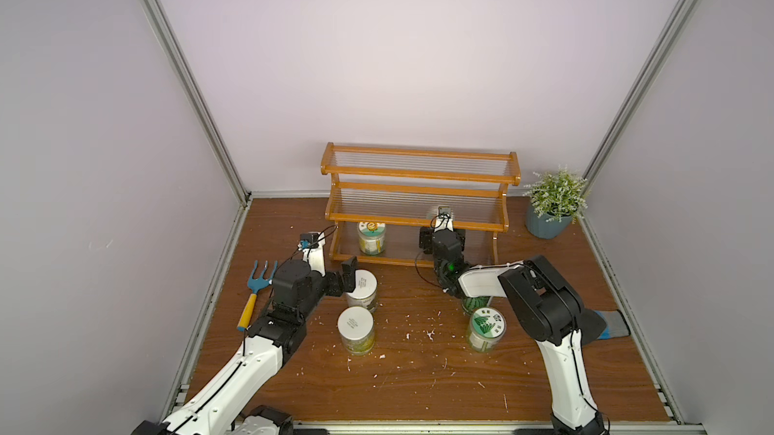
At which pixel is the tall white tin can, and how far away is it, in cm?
(355, 324), 82.6 cm
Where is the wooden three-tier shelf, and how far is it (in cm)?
(460, 185), 127.9 cm
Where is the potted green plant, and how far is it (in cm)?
(545, 215), 101.1 cm
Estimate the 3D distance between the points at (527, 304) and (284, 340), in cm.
40.3
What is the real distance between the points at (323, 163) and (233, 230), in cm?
52.8
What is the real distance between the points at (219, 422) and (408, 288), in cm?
61.8
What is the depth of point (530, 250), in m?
1.084
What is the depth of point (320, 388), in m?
0.833
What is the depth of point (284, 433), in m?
0.661
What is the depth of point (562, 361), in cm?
59.7
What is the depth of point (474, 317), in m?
0.850
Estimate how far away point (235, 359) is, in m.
0.534
